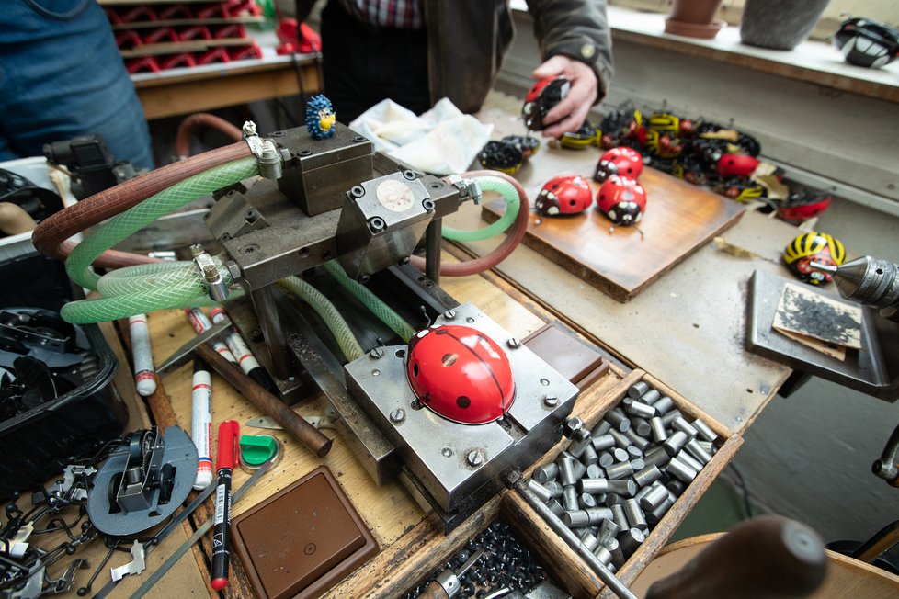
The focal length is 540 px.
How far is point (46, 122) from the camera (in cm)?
72.9
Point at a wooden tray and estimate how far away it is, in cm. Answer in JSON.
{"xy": [626, 245], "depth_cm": 67.1}
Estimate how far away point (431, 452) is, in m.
0.36
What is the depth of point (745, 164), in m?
0.81
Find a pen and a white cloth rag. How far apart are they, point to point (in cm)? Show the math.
Pen: pixel (223, 502), depth ≈ 38.3 cm
White cloth rag: pixel (425, 135), depth ≈ 77.3 cm
Gap across the image ≈ 40.3 cm
Depth gap = 77.3 - 38.3 = 39.0 cm
Distance = √(gap across the image² + depth gap²) = √(40.3² + 39.0²) = 56.1 cm
